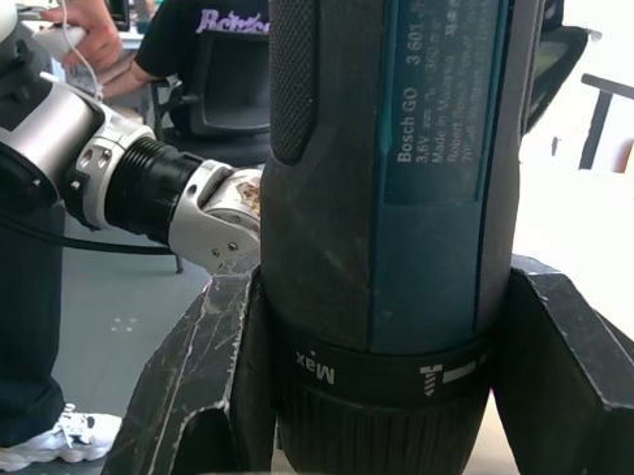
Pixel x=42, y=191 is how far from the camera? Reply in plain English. From the look of it, pixel x=42, y=191 is 26.7 cm from the camera.
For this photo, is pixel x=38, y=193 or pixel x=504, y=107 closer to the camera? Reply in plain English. From the camera's viewpoint, the closer of pixel x=38, y=193 and pixel x=504, y=107 is pixel x=504, y=107.
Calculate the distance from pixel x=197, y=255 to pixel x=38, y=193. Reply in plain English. The distance of pixel x=197, y=255 from pixel x=38, y=193 is about 8.6 cm.
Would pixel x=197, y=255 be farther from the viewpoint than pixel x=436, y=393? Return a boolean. true
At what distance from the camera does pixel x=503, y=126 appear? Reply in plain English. Pixel x=503, y=126 lies at roughly 6.1 cm from the camera.
